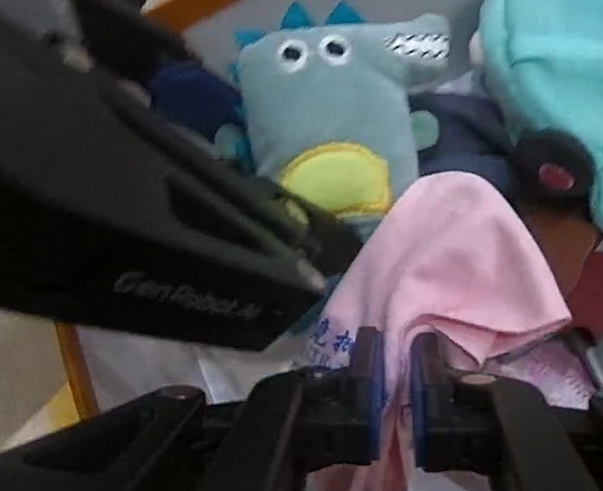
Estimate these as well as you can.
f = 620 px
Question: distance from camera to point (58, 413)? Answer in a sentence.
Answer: I'd estimate 26.6 centimeters.

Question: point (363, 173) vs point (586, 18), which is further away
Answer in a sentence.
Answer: Point (586, 18) is more distant.

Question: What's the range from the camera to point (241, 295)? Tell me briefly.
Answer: About 9.9 centimeters.

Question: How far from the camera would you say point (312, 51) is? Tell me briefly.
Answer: 17.4 centimeters from the camera.

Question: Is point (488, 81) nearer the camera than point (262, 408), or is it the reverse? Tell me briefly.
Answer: Point (262, 408), by the look of it.

